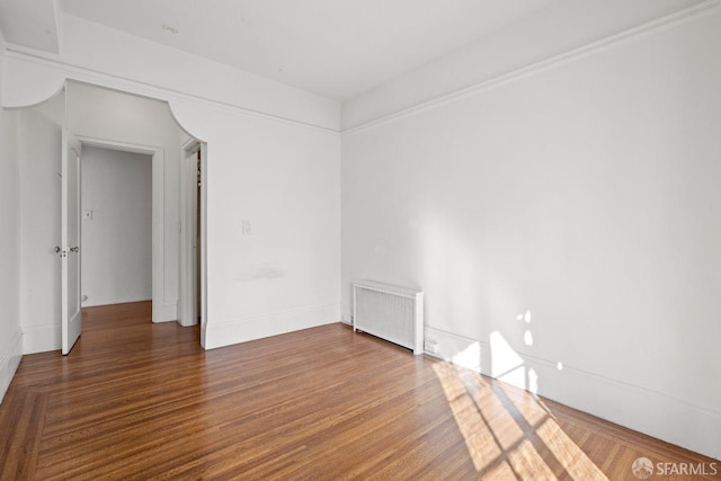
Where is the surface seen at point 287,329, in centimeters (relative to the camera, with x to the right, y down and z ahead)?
(-85, 104, 414)

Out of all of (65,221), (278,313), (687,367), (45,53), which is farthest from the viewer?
(278,313)

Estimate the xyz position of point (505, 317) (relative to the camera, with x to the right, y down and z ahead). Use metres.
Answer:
(1.15, 0.61, 2.82)

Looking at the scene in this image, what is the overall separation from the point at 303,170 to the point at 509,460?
346 centimetres

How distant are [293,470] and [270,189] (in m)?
2.91

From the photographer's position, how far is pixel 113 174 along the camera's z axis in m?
5.79

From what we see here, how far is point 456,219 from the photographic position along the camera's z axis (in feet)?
10.5

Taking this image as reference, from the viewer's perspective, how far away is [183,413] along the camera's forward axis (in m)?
2.30

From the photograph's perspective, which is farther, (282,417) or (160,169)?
(160,169)

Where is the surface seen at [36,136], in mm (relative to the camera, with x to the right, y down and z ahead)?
(-3089, -989, 3385)

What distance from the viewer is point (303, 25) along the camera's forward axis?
2885mm

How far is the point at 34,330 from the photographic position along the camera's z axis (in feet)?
11.0

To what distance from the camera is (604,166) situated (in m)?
2.29

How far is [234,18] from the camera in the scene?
278cm

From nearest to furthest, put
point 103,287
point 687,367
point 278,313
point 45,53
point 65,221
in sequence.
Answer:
point 687,367 → point 45,53 → point 65,221 → point 278,313 → point 103,287

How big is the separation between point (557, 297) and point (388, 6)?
96.8 inches

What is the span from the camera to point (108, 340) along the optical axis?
381 cm

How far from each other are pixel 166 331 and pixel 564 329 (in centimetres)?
412

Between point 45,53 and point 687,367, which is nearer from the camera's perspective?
point 687,367

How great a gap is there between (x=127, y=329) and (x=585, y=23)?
535 cm

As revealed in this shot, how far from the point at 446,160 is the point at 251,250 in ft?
7.37

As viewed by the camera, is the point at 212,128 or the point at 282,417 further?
the point at 212,128

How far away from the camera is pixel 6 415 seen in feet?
7.37
